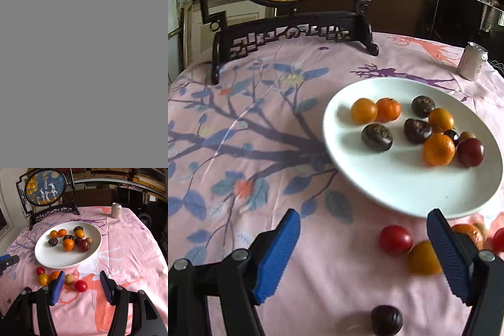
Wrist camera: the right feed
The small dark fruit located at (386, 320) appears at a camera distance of 14 cm.
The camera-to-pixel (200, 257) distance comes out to 18 cm.
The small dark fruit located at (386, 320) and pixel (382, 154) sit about 19 cm from each other.
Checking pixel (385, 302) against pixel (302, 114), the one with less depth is pixel (385, 302).
